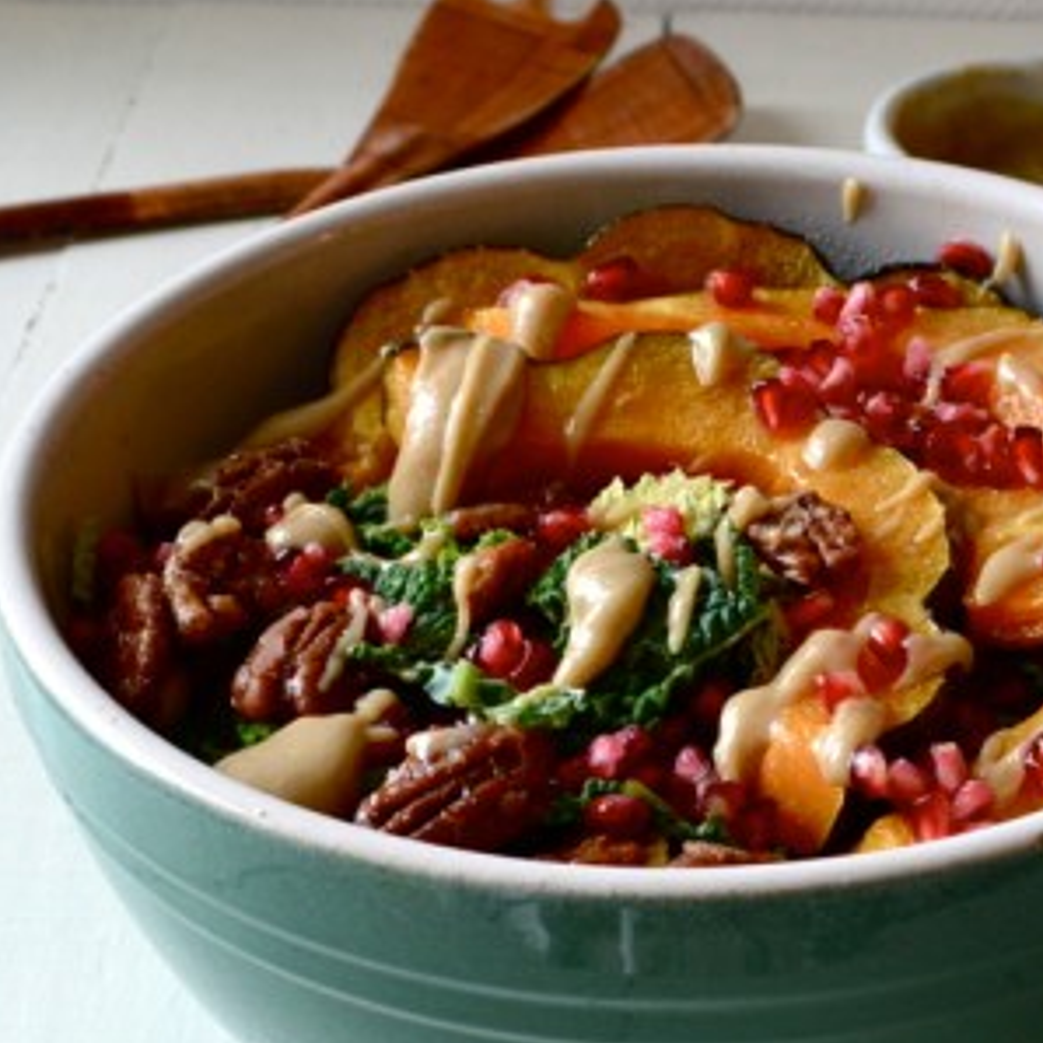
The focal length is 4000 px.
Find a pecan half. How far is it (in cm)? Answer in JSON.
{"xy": [467, 792], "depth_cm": 63.5}
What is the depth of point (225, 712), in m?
0.68
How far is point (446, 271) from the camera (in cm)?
76.3
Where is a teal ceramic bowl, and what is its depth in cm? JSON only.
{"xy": [694, 957], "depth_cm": 59.2}
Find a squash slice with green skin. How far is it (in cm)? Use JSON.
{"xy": [736, 449], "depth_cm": 71.6}
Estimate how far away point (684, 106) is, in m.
1.06
